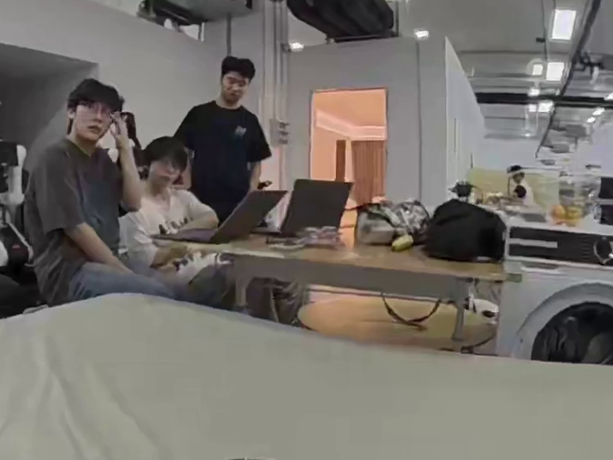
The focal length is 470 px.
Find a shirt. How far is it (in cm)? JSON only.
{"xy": [74, 189], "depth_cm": 168.8}
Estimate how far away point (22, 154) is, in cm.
311.5
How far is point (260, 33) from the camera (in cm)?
614.8
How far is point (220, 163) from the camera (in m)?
2.71
